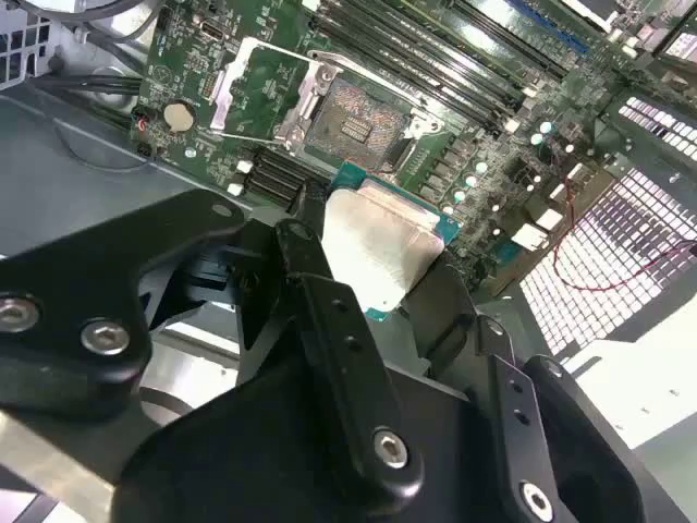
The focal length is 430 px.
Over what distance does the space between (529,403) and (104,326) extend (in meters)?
0.080

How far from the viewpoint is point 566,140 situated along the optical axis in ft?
0.999

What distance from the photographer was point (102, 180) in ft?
0.916

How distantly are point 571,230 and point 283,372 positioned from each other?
290 millimetres

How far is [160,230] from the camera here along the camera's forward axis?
86 mm

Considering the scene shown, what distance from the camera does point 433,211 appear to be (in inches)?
5.51

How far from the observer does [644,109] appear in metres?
0.261

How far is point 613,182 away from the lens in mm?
285

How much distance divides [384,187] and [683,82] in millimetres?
203

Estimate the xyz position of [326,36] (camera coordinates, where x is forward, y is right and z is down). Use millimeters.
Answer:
(271, -13, -141)

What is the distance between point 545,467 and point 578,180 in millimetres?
283

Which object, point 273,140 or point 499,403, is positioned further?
point 273,140

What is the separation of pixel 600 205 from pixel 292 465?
299 millimetres

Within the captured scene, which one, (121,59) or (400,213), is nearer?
(400,213)

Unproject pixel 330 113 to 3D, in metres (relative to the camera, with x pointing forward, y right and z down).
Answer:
(0.295, -0.011, -0.099)

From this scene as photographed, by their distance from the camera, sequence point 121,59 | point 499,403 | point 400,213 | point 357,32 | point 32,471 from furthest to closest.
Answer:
point 121,59 > point 357,32 > point 400,213 > point 499,403 > point 32,471

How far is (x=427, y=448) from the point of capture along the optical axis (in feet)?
0.241

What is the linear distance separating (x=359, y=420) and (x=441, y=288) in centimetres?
8.4

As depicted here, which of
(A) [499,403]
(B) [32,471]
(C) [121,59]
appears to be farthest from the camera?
(C) [121,59]

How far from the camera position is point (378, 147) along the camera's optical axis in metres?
0.309

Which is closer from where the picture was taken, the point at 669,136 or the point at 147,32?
the point at 669,136

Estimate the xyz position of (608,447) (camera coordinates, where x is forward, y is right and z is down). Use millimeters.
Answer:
(90, 55, 39)

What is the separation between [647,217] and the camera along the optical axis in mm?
252
